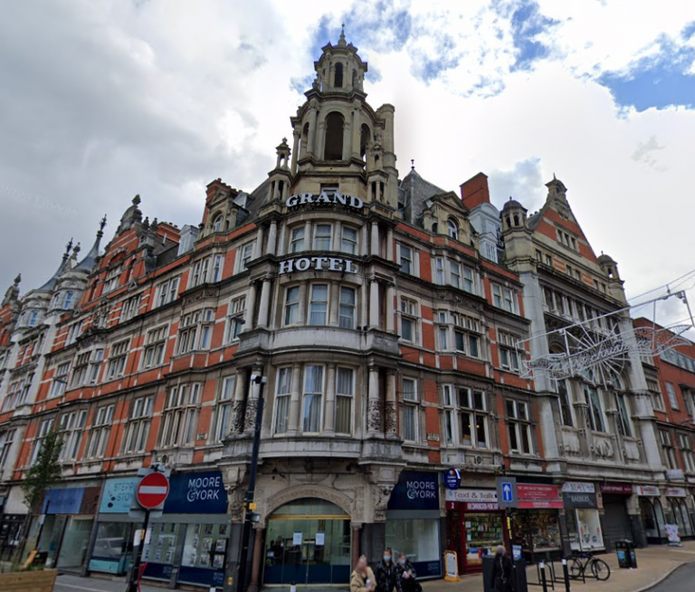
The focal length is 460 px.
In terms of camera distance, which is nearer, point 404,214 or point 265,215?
point 265,215

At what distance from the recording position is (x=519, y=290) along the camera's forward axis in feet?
98.1

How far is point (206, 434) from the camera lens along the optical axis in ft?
71.9

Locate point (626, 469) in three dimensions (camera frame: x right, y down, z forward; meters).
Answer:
(18.21, 11.30, 29.97)

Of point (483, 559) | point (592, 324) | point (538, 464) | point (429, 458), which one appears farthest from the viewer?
point (592, 324)

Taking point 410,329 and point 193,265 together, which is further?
point 193,265

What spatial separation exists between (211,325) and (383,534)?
44.4 ft

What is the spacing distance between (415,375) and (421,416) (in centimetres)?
195

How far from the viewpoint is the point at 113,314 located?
32.5 meters

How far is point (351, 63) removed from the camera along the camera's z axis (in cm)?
2859

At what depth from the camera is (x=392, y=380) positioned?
2005 cm

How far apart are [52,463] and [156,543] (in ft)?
34.7

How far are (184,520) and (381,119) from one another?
2436cm

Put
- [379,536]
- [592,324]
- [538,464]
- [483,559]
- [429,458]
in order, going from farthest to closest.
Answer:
[592,324] → [538,464] → [429,458] → [379,536] → [483,559]

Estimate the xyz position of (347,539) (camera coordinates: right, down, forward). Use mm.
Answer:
(18, 9471, 17844)

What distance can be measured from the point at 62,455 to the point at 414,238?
84.5 feet

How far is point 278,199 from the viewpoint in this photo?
77.4 feet

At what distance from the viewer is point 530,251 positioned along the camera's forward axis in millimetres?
31172

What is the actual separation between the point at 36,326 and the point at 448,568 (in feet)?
124

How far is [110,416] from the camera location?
27906 mm

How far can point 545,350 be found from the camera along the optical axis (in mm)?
28156

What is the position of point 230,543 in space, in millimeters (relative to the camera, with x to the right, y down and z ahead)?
(-4603, 9721, 18047)
